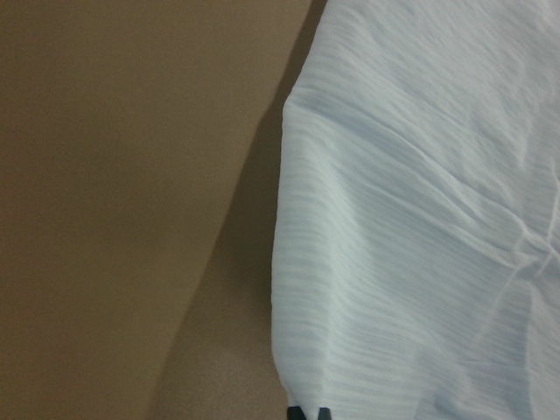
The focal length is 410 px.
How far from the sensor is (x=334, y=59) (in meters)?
0.211

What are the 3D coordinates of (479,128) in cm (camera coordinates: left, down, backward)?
(-11.6, -4.9, -23.7)

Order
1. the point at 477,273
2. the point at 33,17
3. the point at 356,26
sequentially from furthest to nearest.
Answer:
the point at 477,273
the point at 356,26
the point at 33,17

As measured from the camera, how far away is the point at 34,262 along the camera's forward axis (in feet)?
0.579

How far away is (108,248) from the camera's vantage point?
185 mm

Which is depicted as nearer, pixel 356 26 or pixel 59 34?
pixel 59 34

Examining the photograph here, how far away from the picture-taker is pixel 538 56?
0.813 ft

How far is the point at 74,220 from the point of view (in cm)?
18.1

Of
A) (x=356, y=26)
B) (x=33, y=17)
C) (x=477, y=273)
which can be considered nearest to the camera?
(x=33, y=17)

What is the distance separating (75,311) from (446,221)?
0.642 ft

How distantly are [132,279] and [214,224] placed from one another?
4.5 cm

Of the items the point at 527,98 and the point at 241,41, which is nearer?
the point at 241,41

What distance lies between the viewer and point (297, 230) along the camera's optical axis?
7.18 inches

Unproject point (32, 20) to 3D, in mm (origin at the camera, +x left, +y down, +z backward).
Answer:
(107, -83, -175)

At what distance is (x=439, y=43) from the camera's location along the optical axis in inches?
9.02

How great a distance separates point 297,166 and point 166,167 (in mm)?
62

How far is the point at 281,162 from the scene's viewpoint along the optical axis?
202 mm

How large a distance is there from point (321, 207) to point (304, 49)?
83mm

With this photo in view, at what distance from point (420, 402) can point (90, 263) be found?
0.187 metres

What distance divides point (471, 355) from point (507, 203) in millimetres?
92

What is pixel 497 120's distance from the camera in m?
0.241

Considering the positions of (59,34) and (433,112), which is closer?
(59,34)

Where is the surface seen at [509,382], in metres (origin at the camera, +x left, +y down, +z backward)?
(-0.137, 0.102, -0.243)
